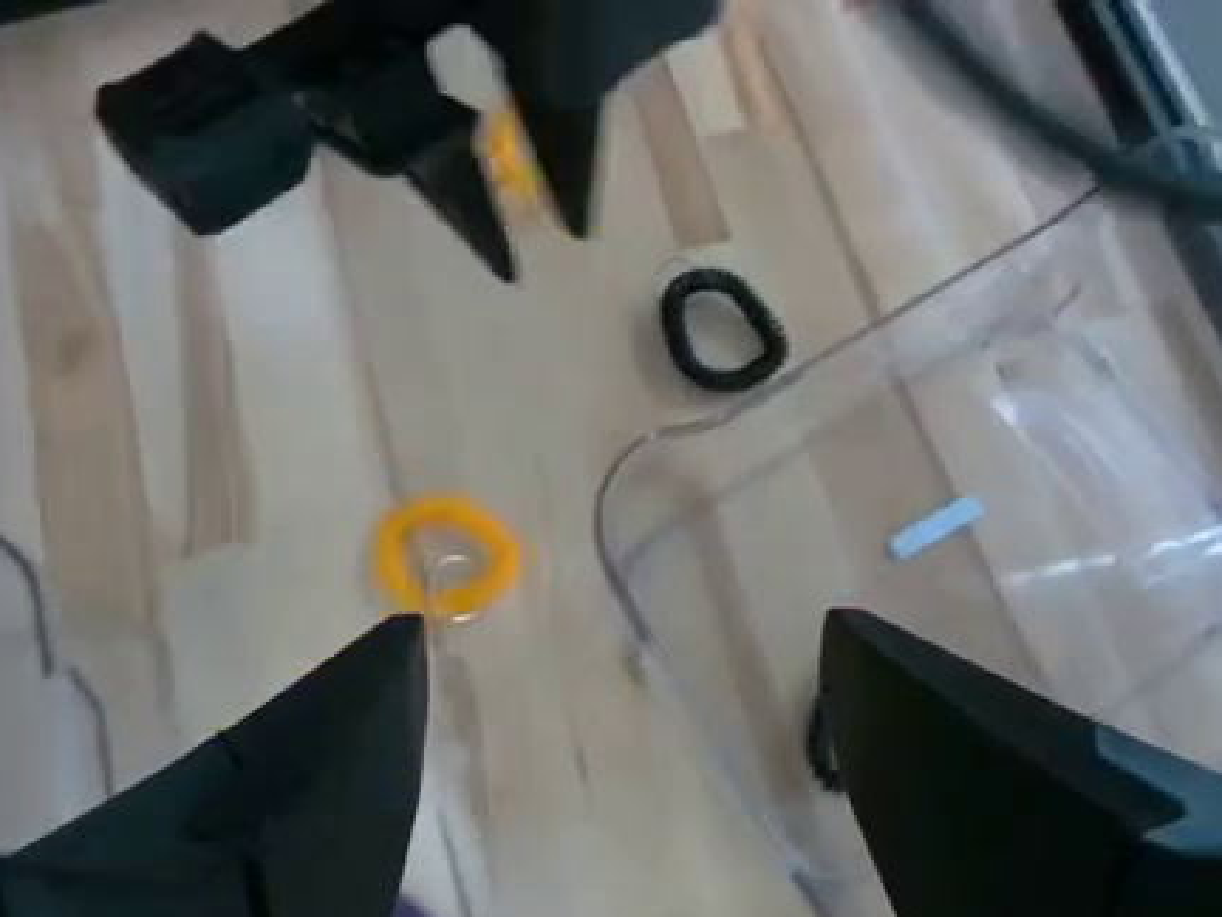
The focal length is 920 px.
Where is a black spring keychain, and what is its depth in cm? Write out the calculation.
Position in the image: (702, 281)
Endpoints: (675, 281), (759, 380)
Size in the image = sqrt((759 - 675)^2 + (380 - 281)^2) = 130 px
Physical size: about 5.5 cm
Distance from the camera = focal length * physical size / size in the image = 920 * 5.5 / 130 = 38.9 cm
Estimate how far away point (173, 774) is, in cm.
6.7
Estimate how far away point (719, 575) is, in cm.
36.0
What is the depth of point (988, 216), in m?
0.401
